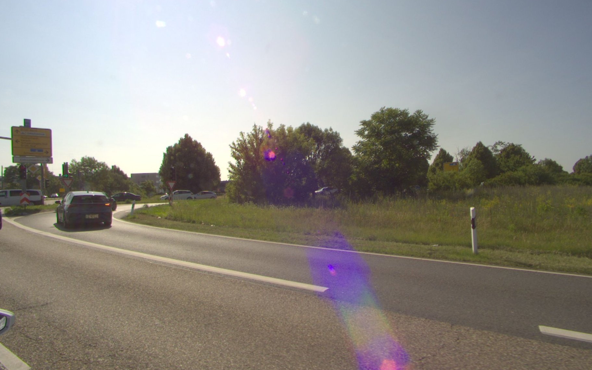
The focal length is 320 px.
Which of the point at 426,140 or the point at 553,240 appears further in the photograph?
the point at 426,140

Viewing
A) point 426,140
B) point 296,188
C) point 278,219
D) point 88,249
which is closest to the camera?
point 88,249

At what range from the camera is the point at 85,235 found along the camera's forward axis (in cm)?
1109

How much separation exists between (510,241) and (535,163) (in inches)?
2277

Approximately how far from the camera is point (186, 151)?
167ft

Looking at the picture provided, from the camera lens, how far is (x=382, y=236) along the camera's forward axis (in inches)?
417

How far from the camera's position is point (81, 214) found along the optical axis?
13430mm

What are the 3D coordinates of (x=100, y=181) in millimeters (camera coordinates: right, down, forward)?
(-43096, -816, 70054)

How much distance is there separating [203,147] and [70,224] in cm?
4275

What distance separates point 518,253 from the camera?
27.0 ft

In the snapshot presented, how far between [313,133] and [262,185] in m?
9.69

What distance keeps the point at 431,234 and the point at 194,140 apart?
49.9 meters

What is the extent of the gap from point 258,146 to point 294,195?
17.8ft

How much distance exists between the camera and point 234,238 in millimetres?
10424

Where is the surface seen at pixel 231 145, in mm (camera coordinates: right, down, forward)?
(-5960, -3466, 29182)

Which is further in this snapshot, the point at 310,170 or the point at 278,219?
the point at 310,170

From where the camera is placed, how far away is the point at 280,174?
27.1 meters

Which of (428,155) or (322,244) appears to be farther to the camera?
(428,155)

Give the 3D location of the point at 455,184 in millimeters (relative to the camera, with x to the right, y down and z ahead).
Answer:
(19061, -126, 37994)

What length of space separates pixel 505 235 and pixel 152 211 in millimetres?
19545

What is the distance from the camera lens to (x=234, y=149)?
27.9m

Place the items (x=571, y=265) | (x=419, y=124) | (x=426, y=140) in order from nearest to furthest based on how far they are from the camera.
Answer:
(x=571, y=265)
(x=426, y=140)
(x=419, y=124)

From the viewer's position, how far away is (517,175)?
4847 centimetres
